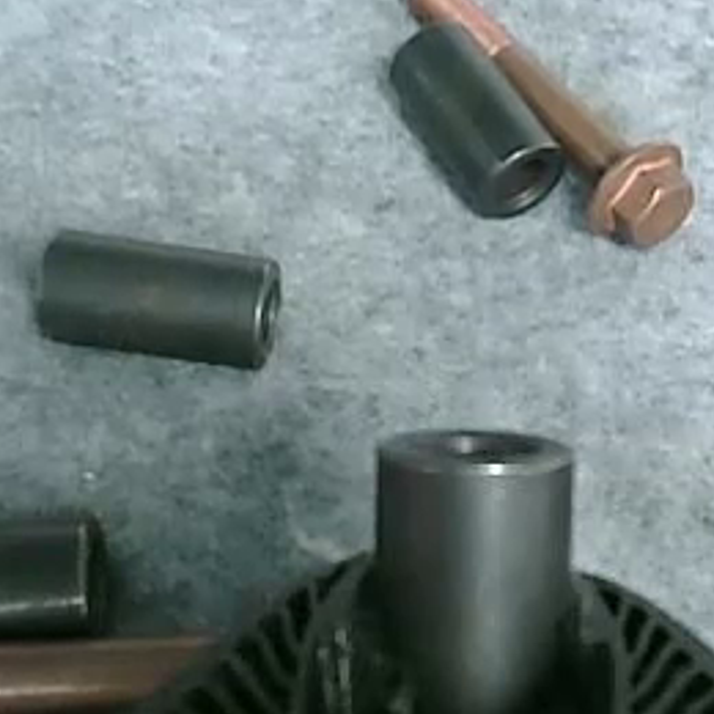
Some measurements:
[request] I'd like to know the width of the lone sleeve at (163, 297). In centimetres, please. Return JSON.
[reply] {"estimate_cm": 1.7}
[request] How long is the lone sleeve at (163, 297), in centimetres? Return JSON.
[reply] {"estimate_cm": 3.5}
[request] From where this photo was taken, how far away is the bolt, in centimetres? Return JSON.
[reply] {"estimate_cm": 21.9}
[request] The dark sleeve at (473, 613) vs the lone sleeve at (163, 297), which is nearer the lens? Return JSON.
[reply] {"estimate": "dark sleeve"}
